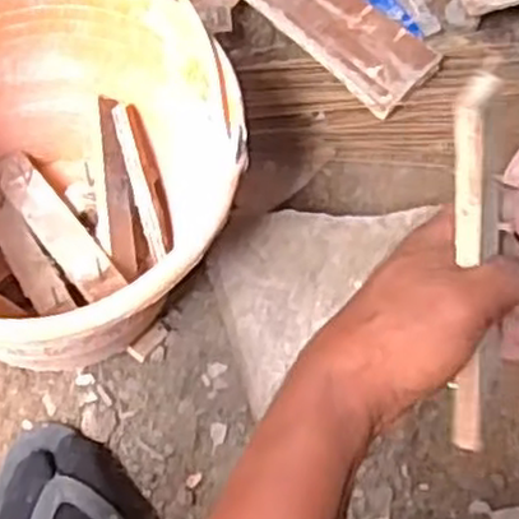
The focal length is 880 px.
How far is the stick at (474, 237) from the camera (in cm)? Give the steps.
Edge pixels: (479, 70), (458, 448)
Real size ≈ 17.7 cm
Size in pixels = √((479 - 458)² + (448 - 70)²) = 379 px
Depth = focal length × real size / size in pixels = 880 × 17.7 / 379 = 41.1 cm
